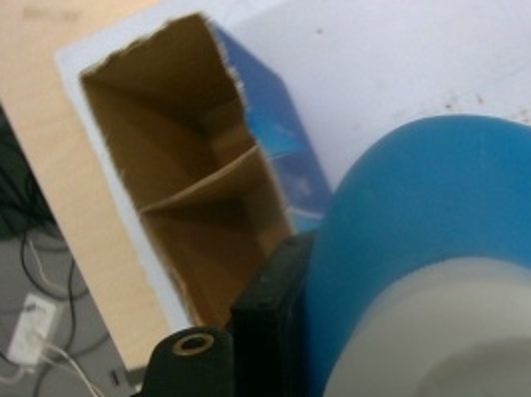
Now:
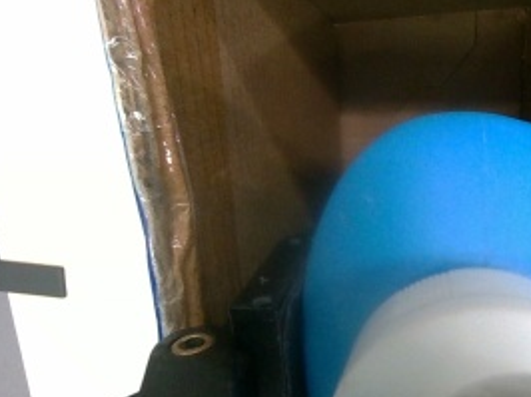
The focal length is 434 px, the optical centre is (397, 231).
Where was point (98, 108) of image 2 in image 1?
[153, 271]
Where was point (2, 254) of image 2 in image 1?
[128, 362]
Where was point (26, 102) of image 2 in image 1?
[121, 281]
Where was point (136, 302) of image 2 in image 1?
hidden
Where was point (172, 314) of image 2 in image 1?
[190, 309]
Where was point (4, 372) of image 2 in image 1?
out of view
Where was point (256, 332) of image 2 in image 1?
on the gripper
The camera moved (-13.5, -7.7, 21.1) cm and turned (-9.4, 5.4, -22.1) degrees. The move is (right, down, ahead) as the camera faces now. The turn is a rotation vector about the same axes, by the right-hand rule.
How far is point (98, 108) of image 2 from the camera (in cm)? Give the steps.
In image 1: (153, 271)
Lens distortion: small
Without the rotation = (153, 271) rotated by (9.4, -5.4, 22.1) degrees = (109, 91)
Parallax in y = 91 - 108 = -17 px
Pixels from centre = 91 - 231 = -140 px
Depth = (focal length × move down - pixels from centre × move ahead) / parallax = (434 × (-7.7) - (-140) × 21.1) / (-17) = (-3341.8 - (-2954)) / (-17) = -387.8 / (-17) = 22.8 cm
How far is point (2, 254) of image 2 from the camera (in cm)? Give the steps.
In image 1: (128, 362)
Lens distortion: small
Without the rotation = (128, 362) rotated by (9.4, -5.4, 22.1) degrees = (55, 172)
Parallax in y = 172 - 254 = -82 px
Pixels from centre = 172 - 231 = -59 px
Depth = (focal length × move down - pixels from centre × move ahead) / parallax = (434 × (-7.7) - (-59) × 21.1) / (-82) = (-3341.8 - (-1244.9)) / (-82) = -2096.9 / (-82) = 25.6 cm
